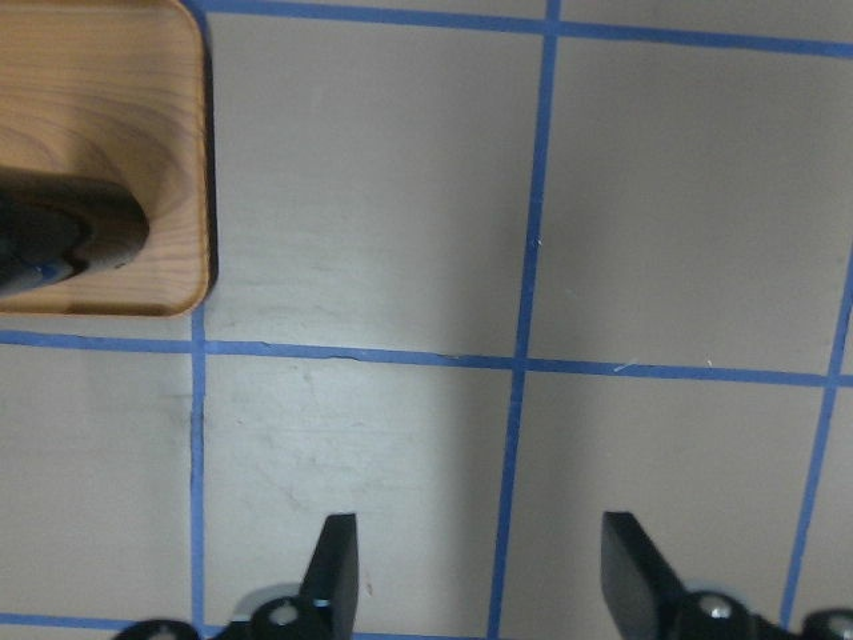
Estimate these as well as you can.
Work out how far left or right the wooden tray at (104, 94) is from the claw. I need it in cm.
left by 24
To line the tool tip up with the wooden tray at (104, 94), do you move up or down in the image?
up
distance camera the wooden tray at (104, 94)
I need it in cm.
43
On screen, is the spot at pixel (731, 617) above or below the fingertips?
below
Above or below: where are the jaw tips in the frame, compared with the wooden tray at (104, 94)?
below
